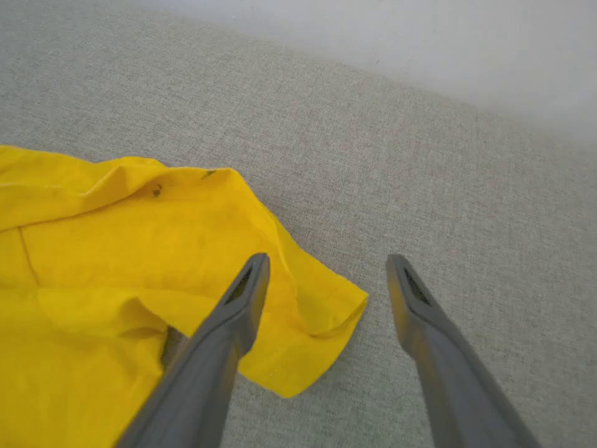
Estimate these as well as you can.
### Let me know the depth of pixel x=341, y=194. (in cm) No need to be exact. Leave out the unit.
18

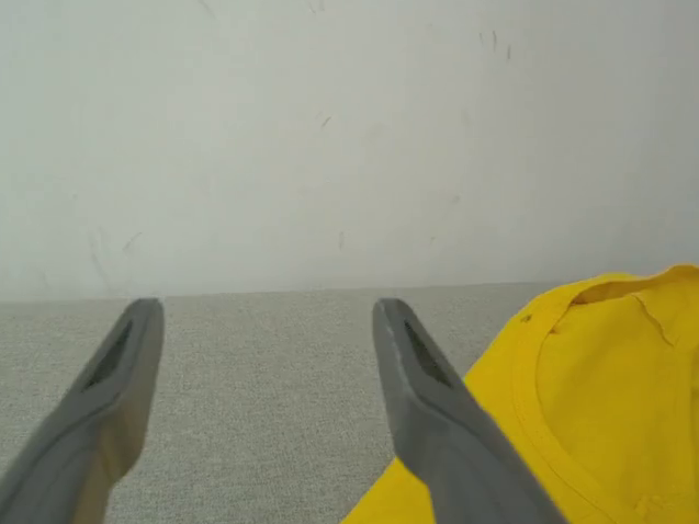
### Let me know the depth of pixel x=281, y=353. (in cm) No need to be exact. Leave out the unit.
36

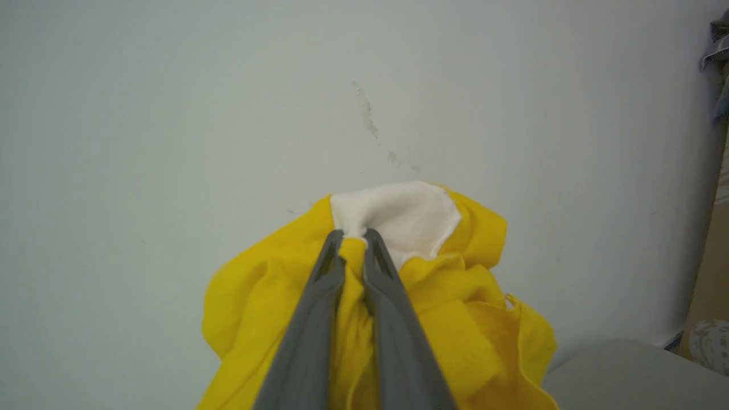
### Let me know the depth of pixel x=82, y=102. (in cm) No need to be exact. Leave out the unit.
31

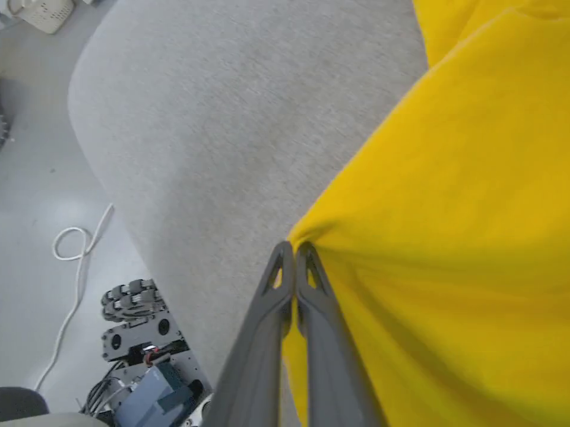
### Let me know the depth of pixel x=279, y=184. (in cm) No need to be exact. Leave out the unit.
18

